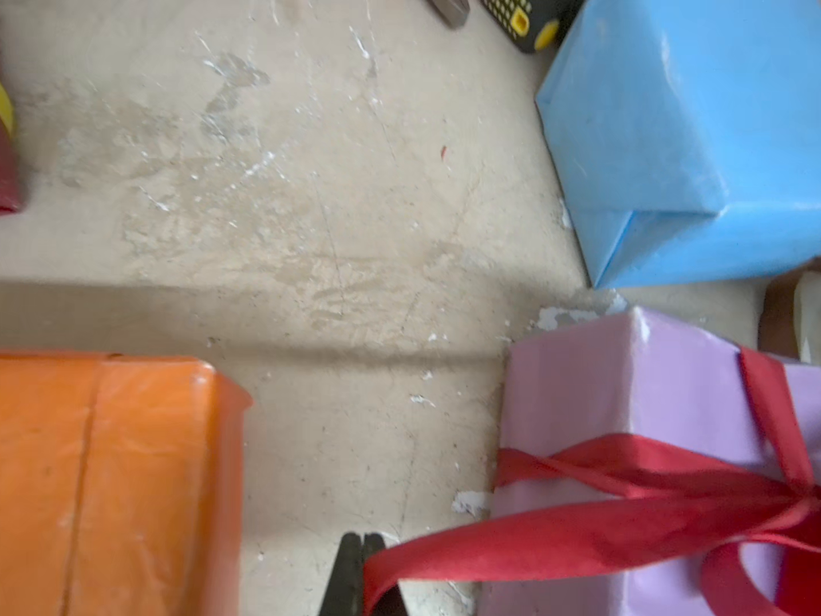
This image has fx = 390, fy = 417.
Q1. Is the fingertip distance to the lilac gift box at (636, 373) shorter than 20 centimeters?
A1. Yes.

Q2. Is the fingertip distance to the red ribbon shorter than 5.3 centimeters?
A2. No.

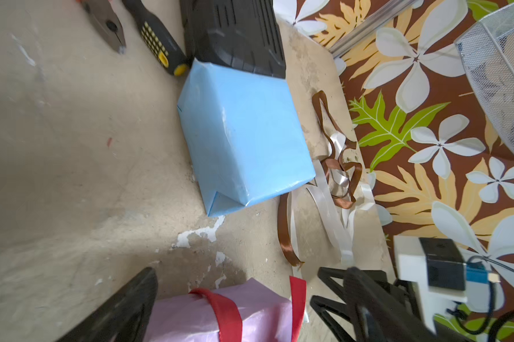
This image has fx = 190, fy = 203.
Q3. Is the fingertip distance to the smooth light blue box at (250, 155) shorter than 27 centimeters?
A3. Yes.

